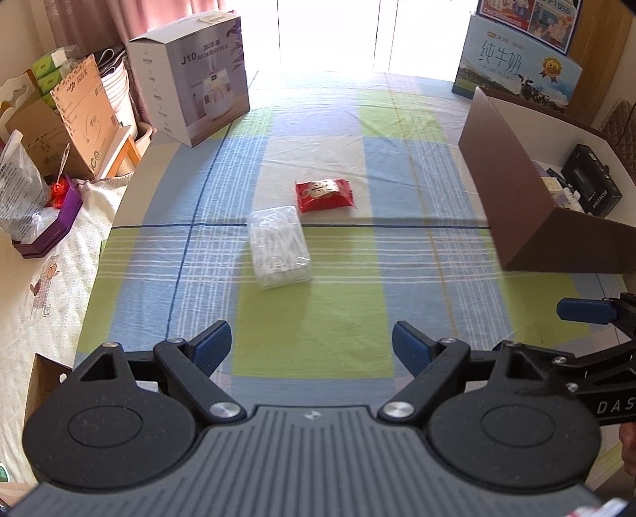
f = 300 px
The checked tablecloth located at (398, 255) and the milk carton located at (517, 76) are 0.531 meters apart.
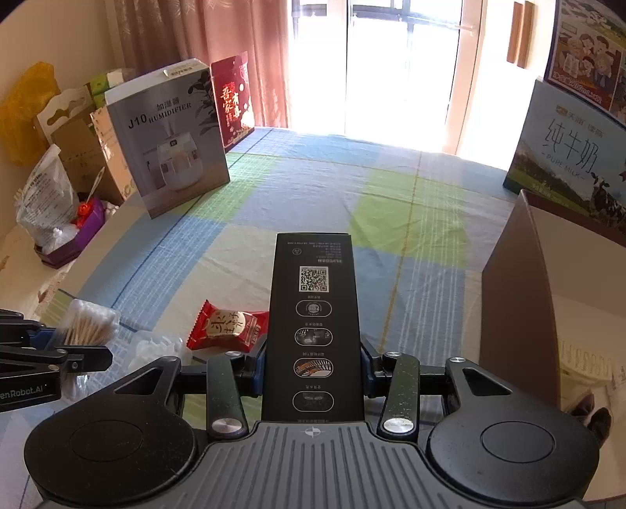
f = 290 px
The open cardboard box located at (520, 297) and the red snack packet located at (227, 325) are 0.238 meters apart.
